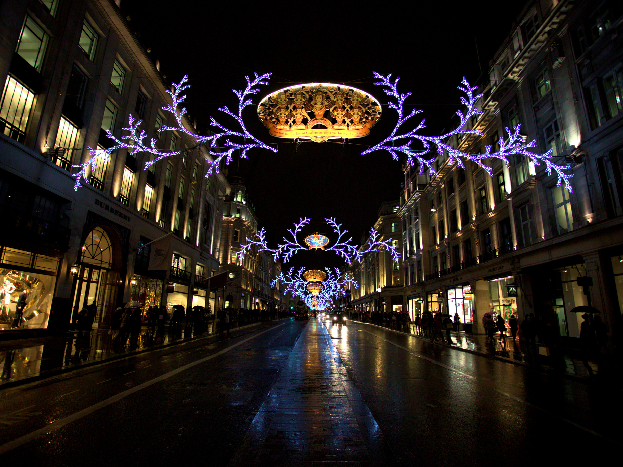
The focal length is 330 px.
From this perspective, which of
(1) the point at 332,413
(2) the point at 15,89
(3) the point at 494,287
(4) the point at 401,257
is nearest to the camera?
(1) the point at 332,413

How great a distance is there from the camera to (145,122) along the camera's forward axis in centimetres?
2671

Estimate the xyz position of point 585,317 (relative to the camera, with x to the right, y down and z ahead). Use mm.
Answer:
(10734, 3292, 12860)

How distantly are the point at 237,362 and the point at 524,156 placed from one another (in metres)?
21.9

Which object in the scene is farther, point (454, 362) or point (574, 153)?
point (574, 153)

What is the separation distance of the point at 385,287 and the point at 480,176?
100 feet

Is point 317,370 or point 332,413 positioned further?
point 317,370

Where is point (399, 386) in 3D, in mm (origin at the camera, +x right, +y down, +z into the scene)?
(2203, 3806, 8218)

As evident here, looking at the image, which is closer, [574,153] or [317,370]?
[317,370]

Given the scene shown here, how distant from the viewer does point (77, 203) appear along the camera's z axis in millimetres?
18927

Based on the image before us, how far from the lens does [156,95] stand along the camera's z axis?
28.3 m

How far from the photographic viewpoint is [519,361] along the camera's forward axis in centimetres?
1271

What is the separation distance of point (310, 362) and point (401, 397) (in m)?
5.37

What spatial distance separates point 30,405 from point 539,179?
24.2 meters

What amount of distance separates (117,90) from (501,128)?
2775 cm

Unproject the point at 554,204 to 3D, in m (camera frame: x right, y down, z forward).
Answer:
(14.21, -1.68, 19.22)

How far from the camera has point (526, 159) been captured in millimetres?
21397

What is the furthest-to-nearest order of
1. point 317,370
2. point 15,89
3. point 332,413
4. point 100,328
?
point 100,328, point 15,89, point 317,370, point 332,413

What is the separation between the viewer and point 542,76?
20318 millimetres

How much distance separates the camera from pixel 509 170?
2330cm

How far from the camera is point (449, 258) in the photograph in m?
34.3

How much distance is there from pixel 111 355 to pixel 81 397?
6284 mm

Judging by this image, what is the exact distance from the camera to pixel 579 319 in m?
17.3
